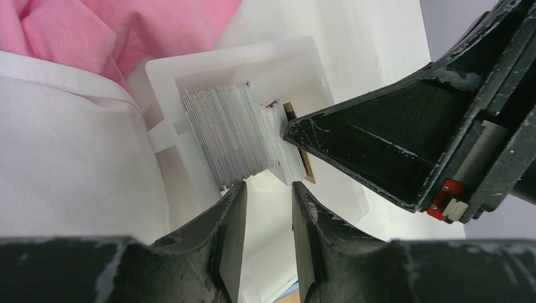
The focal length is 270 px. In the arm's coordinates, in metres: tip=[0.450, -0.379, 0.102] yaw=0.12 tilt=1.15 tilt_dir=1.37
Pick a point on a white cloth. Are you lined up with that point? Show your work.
White cloth: at (83, 184)
Going straight down, the gripper lands at: (208, 190)
Error right in the picture ~ -0.085 m
Error up in the picture ~ 0.000 m
Picture right, in the arm's axes = (cos(yaw), sin(yaw)) = (cos(0.12), sin(0.12)) = (0.993, 0.120)
Picture up, in the arm's axes = (-sin(yaw), cos(yaw)) = (-0.120, 0.993)
Move = error right * picture right + error up * picture up = -0.085 * (0.993, 0.120) + 0.000 * (-0.120, 0.993) = (-0.084, -0.010) m
New position = tip + move = (0.450, -0.379) + (-0.084, -0.010) = (0.366, -0.389) m
Distance to move = sqrt((-0.084)**2 + (-0.010)**2) = 0.085 m
Lined up (within 0.02 m)? 0.085 >= 0.02, so no
